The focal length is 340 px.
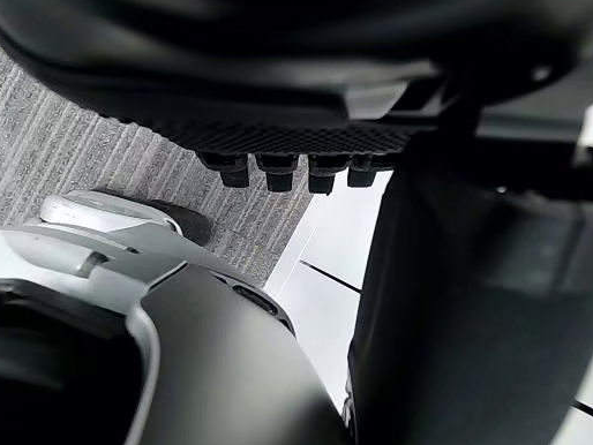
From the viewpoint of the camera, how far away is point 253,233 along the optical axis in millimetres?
626

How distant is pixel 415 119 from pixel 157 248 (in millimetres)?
132

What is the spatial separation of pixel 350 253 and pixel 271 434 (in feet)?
1.205

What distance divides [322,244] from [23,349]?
1.499ft

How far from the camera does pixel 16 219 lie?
0.530 meters

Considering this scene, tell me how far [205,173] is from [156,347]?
0.548 metres

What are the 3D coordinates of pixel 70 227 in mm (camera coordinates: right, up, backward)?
(-89, -2, -137)

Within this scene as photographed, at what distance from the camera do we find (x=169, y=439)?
56 mm

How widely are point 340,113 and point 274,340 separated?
0.076 m

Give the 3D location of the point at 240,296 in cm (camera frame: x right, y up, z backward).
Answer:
(-2.2, -3.0, -13.6)

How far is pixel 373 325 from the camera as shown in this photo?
0.067 m

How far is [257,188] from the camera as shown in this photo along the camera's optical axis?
2.037 ft

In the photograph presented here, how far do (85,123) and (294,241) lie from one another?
1.240ft

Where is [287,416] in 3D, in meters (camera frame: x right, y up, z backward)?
(-0.002, -0.044, -0.076)

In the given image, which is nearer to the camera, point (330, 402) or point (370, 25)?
point (370, 25)

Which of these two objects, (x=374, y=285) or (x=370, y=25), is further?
(x=374, y=285)

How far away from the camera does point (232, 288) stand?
0.472 feet

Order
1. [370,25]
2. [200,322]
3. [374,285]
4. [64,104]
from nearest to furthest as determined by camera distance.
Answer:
[370,25] → [374,285] → [200,322] → [64,104]

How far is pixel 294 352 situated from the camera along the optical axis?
0.363ft

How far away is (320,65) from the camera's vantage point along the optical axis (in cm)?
5.0

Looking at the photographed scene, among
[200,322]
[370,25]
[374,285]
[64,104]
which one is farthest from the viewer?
[64,104]

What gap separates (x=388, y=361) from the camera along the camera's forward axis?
0.204 feet

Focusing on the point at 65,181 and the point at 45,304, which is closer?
the point at 45,304
